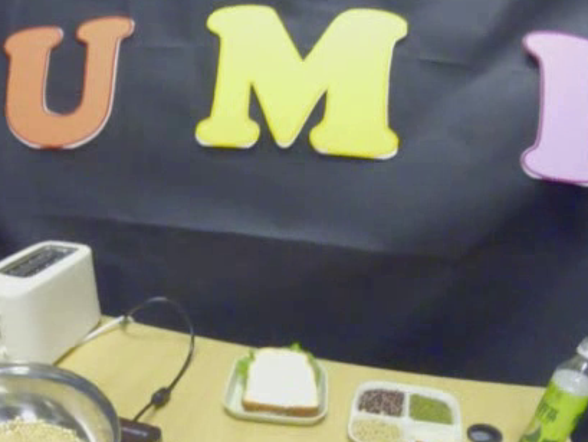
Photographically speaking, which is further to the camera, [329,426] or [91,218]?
[91,218]

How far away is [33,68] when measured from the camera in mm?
852

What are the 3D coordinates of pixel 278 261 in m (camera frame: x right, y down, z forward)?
(-0.030, 0.086, 0.869)

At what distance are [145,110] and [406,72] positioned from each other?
1.621 feet

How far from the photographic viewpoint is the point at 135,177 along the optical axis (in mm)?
884

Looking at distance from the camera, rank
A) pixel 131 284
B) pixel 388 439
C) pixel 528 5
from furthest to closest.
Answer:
pixel 131 284 → pixel 528 5 → pixel 388 439

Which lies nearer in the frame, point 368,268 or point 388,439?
point 388,439

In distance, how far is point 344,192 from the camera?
0.83m

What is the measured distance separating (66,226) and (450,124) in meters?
0.80

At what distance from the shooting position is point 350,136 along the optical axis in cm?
81.7

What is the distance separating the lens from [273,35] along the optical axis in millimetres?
815

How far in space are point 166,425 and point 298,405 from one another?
0.611ft

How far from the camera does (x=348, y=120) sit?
81.3 centimetres

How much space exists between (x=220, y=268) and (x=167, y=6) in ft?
2.02

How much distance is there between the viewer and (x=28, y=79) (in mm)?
858

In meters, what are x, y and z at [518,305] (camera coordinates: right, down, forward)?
(0.427, 0.171, 0.793)

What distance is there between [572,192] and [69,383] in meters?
0.85

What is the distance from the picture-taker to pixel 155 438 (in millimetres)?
469

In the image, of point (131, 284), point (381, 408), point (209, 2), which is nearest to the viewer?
point (381, 408)

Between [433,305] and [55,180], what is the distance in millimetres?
827

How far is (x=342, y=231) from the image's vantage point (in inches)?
33.17

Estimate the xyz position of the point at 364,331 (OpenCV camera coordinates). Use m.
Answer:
(0.138, 0.242, 0.869)
